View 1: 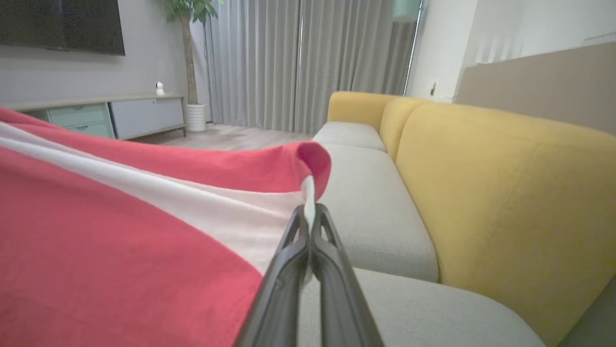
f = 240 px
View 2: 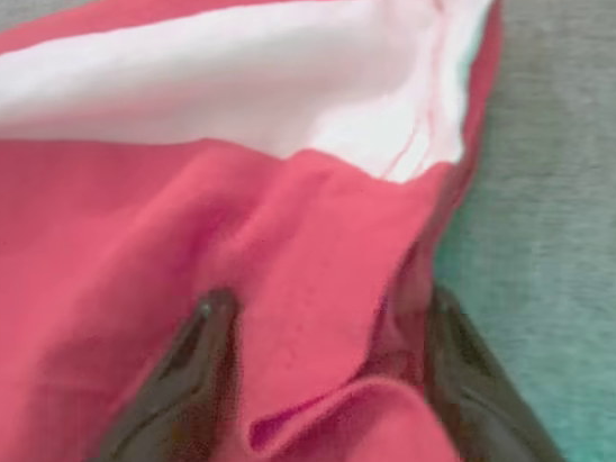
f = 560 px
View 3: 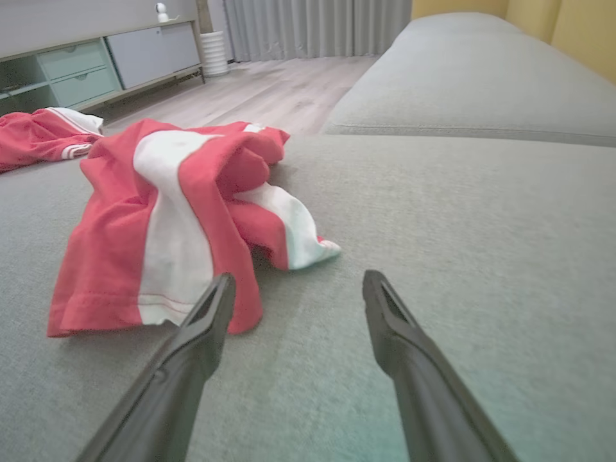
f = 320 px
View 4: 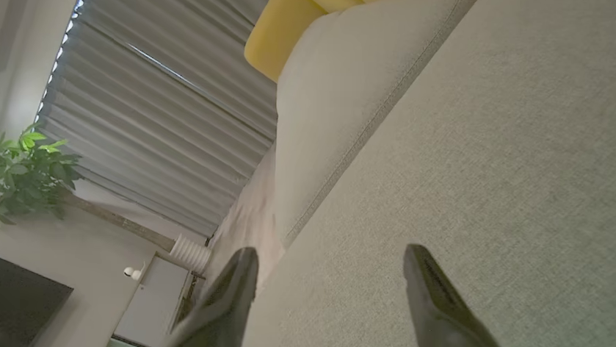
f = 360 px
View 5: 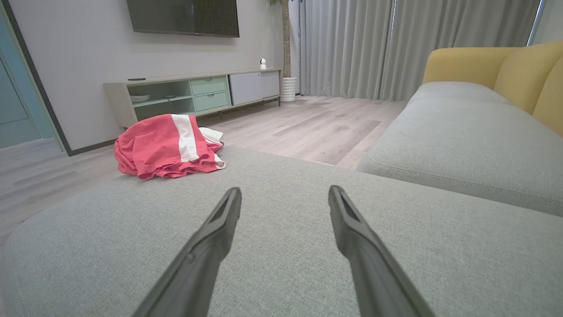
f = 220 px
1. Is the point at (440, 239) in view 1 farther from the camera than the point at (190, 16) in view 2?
yes
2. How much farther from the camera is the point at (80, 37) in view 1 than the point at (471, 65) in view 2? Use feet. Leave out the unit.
5.7
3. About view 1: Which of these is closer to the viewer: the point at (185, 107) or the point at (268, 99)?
point at (185, 107)
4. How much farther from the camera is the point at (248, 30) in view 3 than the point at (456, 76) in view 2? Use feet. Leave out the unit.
11.6
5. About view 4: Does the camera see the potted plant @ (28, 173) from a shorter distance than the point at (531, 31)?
no
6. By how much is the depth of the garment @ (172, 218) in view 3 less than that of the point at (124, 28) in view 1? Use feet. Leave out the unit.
6.9
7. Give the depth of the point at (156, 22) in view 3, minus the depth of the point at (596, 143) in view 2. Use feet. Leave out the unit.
7.3
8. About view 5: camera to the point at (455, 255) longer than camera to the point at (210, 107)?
no
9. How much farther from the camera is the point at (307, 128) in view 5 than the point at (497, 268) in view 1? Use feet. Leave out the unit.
5.1
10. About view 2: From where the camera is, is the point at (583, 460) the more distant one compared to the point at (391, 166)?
no
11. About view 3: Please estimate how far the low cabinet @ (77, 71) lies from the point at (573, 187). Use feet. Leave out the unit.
7.9
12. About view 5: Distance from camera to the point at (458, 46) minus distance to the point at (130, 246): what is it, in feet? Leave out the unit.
7.7
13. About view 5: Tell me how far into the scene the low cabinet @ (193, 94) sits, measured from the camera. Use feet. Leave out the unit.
6.6
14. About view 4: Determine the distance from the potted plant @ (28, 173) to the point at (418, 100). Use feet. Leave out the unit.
11.8
